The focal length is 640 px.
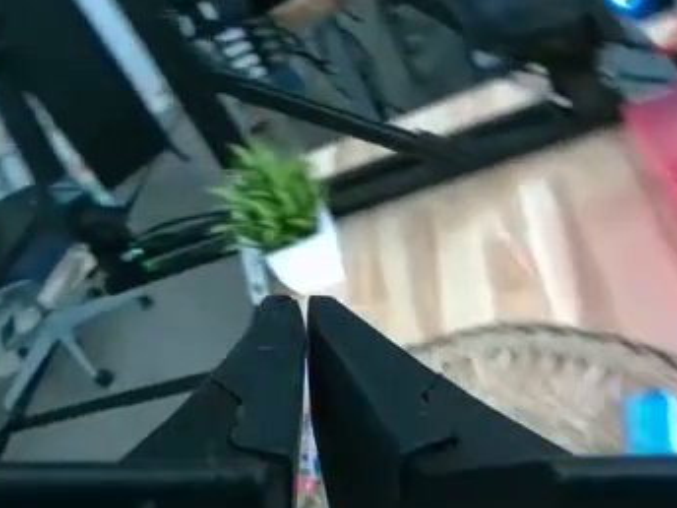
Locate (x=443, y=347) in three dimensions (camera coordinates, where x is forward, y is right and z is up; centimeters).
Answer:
(54.2, 8.3, -7.5)

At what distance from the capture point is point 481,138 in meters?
0.71

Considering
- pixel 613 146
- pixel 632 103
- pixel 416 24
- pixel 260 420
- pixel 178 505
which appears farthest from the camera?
pixel 416 24

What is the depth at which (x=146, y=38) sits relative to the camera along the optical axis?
615mm

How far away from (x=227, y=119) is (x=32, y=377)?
6.599ft

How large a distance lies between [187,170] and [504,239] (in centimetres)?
277.0

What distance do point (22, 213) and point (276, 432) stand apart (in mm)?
2226

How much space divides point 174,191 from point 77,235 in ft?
7.77

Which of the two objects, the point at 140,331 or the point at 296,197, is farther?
the point at 140,331

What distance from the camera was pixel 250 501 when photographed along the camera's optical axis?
0.03 metres

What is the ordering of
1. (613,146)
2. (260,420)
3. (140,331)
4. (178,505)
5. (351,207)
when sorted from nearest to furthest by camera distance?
(178,505)
(260,420)
(613,146)
(351,207)
(140,331)

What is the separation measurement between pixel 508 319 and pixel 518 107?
302 mm

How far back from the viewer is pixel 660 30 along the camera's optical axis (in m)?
0.74

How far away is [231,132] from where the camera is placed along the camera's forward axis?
67.9 centimetres

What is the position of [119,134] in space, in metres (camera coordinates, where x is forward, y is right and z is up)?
(3.235, -1.156, 0.628)

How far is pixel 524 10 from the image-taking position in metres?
0.59

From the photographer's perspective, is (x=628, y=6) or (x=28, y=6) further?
(x=28, y=6)

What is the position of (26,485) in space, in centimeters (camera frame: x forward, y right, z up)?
(3.3, -1.7, -1.3)

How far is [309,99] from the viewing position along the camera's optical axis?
0.68 meters

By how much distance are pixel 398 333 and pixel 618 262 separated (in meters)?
0.18

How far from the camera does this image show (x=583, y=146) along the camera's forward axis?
0.66 metres

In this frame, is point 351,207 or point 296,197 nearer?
point 296,197

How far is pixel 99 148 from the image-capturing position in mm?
3186
